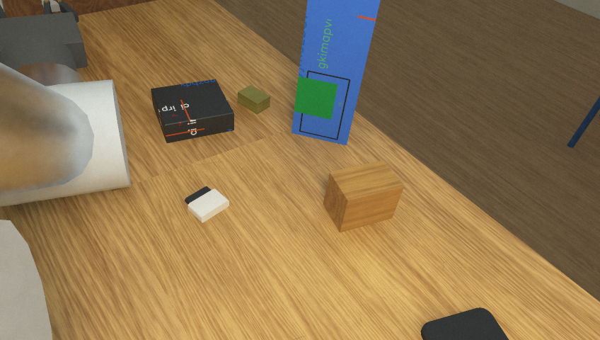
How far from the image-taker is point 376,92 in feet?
7.376

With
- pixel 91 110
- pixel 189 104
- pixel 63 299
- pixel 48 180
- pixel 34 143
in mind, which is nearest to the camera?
pixel 34 143

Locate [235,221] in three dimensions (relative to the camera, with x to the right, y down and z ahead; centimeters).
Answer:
(-6.5, 5.2, 46.9)

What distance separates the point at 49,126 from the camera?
27.9 cm

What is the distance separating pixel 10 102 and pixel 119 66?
0.451 m

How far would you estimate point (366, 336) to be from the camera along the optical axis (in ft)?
1.295

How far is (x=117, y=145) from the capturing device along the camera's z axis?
420 millimetres

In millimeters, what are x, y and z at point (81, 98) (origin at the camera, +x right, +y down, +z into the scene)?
(-198, -64, 419)

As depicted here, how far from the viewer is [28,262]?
0.209m

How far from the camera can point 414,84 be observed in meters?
2.336

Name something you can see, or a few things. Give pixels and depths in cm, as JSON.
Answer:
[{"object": "box", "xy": [192, 110], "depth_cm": 54.6}, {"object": "block", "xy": [253, 99], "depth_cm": 59.4}, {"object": "plug", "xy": [206, 203], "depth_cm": 46.9}]

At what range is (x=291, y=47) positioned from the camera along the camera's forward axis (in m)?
2.469

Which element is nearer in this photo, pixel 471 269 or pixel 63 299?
pixel 63 299

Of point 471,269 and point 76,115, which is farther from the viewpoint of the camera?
point 471,269

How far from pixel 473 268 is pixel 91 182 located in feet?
1.238

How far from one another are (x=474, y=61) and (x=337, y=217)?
2.390 metres

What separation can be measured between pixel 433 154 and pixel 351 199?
1.600 m

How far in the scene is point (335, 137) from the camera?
1.864 ft
